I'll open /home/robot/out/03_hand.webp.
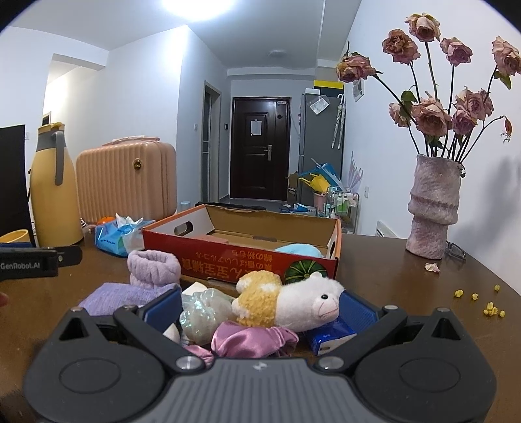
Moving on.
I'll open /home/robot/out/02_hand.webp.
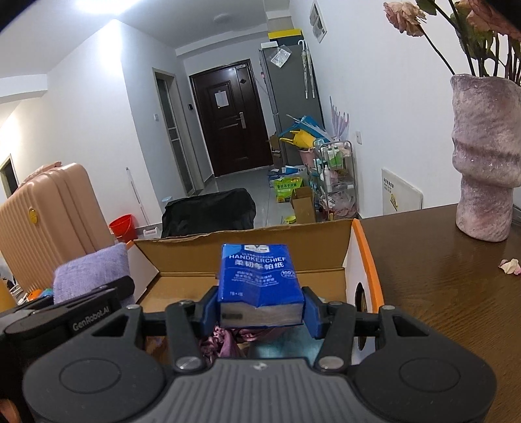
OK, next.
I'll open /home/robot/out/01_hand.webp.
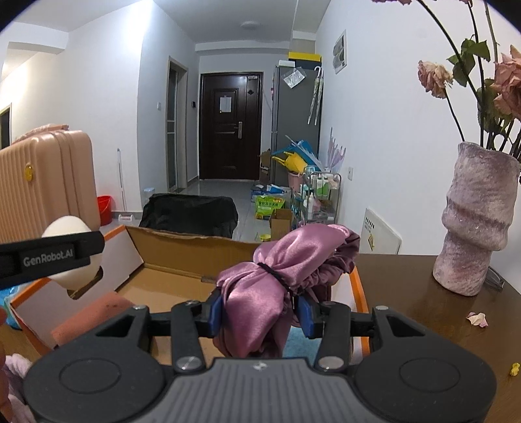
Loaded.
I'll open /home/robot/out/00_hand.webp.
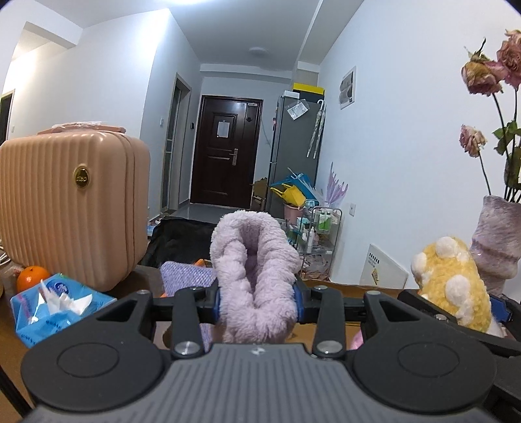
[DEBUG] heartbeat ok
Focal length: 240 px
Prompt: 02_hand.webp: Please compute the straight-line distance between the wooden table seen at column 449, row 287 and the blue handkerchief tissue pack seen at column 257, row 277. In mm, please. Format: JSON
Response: {"value_mm": 236}

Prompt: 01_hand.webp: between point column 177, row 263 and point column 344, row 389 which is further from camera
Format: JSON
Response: {"value": "point column 177, row 263"}

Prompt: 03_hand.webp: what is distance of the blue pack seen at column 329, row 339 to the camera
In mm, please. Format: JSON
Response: {"value_mm": 224}

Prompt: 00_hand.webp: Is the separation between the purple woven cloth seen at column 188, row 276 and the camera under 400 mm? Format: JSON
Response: {"value": true}

